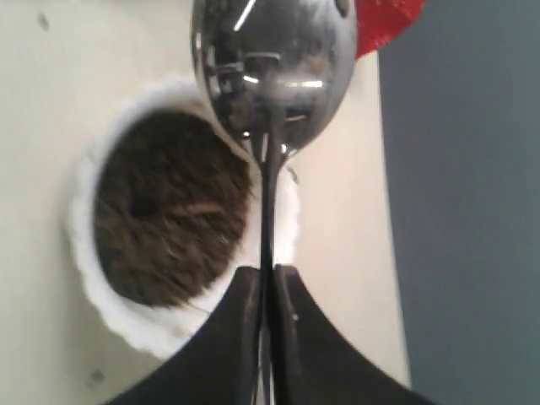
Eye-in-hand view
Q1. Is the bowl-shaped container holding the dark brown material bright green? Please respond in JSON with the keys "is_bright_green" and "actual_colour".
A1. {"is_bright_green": false, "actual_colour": "white"}

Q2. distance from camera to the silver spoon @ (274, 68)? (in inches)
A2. 3.9 inches

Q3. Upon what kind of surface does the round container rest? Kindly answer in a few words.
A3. A pale, light-coloured tabletop

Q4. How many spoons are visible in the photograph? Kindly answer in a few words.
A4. One spoon

